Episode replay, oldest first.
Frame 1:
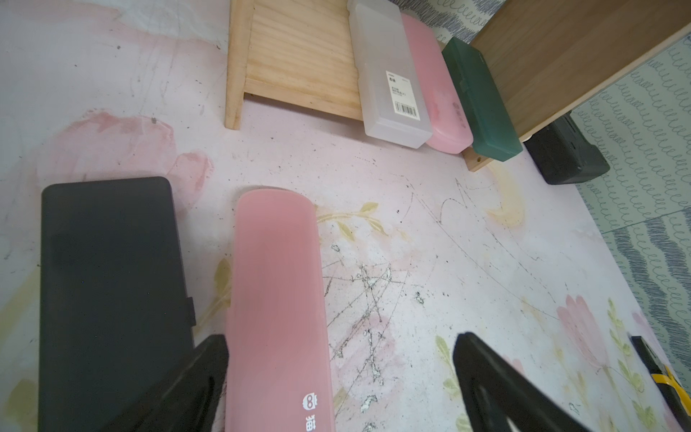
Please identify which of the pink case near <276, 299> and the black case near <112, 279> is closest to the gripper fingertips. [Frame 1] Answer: pink case
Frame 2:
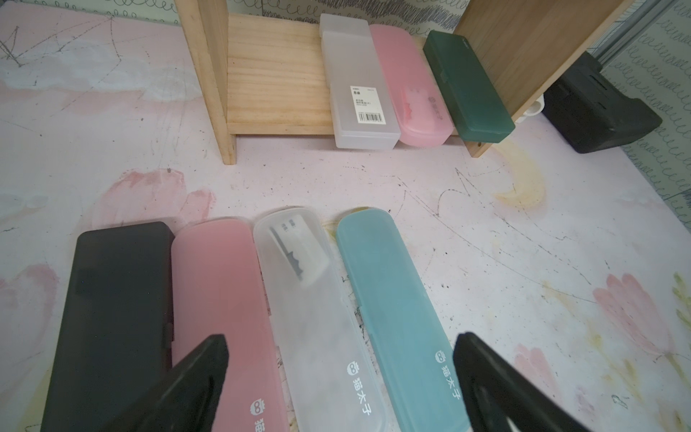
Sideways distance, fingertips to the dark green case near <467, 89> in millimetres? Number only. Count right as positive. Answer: 176
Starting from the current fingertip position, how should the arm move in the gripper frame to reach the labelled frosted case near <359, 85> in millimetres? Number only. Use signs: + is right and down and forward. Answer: 22, -81, 255
